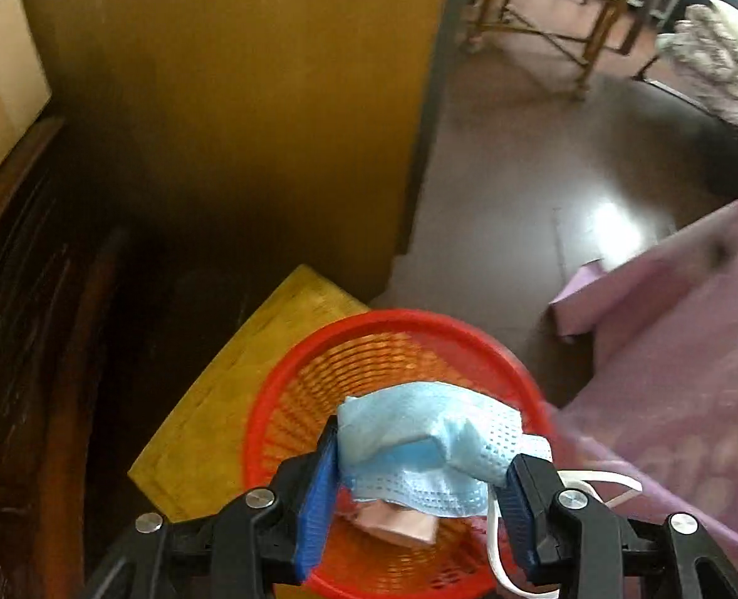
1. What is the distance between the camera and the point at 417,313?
Around 28.3 centimeters
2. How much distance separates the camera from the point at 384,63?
Around 30.9 centimeters
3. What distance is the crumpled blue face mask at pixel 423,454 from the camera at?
Around 9.5 centimeters
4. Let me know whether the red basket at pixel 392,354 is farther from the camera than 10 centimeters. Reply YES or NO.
YES
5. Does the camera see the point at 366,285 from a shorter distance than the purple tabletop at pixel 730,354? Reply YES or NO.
NO
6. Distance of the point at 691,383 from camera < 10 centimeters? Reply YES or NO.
NO
